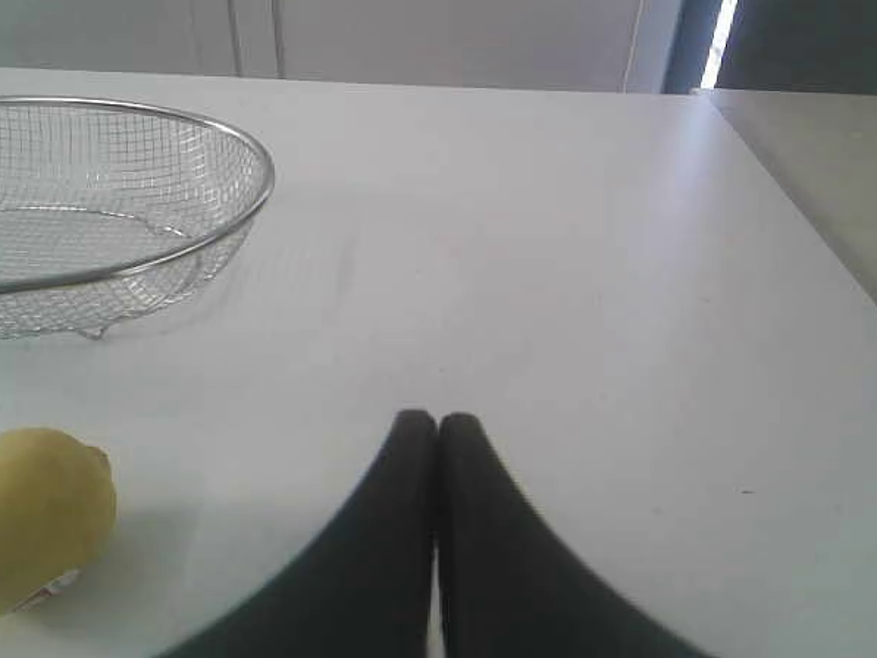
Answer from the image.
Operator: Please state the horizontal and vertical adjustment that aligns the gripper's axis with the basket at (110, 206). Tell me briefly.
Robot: Go 21.2 cm left and 5.4 cm down.
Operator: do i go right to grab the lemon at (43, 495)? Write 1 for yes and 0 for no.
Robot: 0
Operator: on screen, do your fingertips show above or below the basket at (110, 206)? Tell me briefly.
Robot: In the photo, the fingertips are below the basket at (110, 206).
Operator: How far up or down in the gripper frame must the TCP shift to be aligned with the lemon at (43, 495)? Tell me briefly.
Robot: You need 8.1 cm down.
